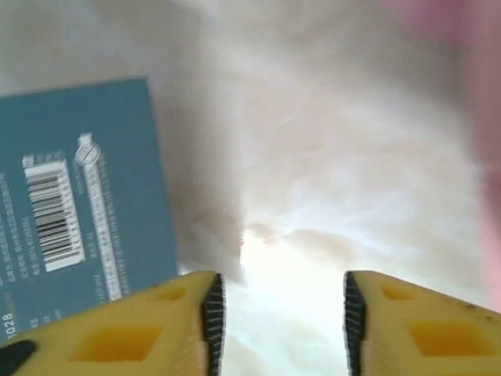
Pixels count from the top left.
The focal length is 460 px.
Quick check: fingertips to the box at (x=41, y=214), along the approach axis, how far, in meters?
0.03 m

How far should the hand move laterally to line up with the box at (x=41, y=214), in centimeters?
left 7 cm

